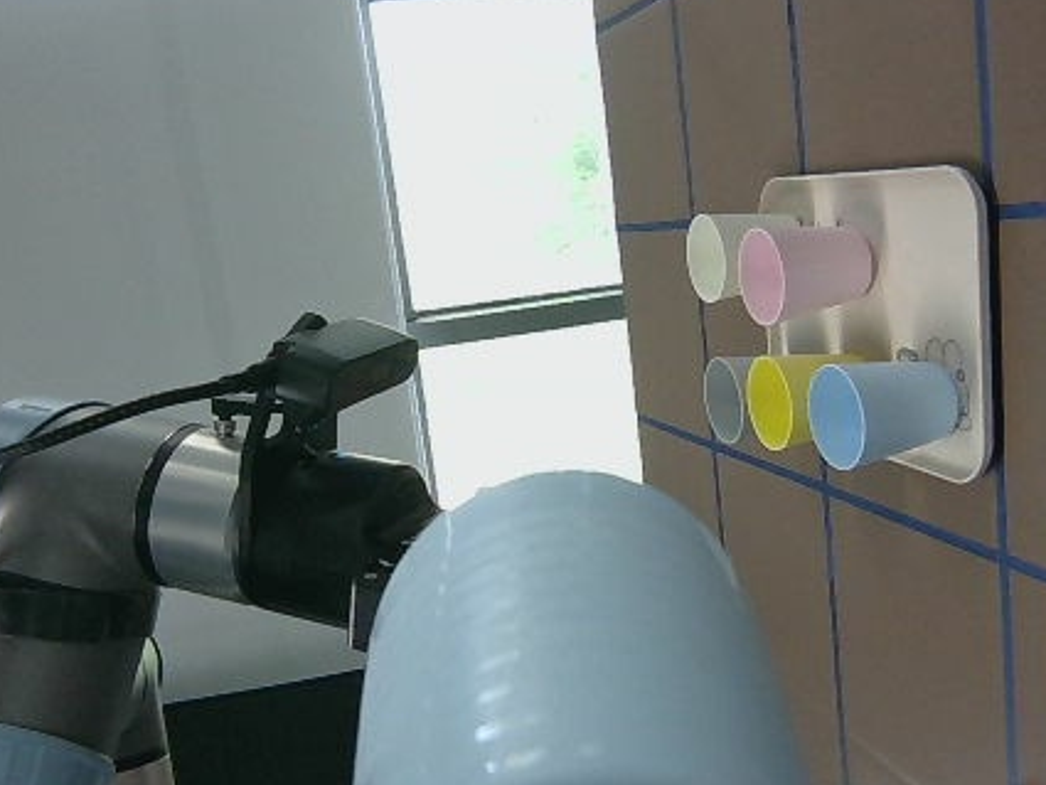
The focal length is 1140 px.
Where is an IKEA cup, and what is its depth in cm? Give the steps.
Location: (776, 377)
Edge pixels: (803, 355), (803, 441)
Apparent size = 441 - 355 = 86 px
Actual size ~ 6.8 cm
Distance from the camera = focal length * actual size / apparent size = 1140 * 6.8 / 86 = 90.1 cm
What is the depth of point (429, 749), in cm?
12.6
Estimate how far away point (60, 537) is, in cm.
47.7
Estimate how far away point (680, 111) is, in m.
1.188
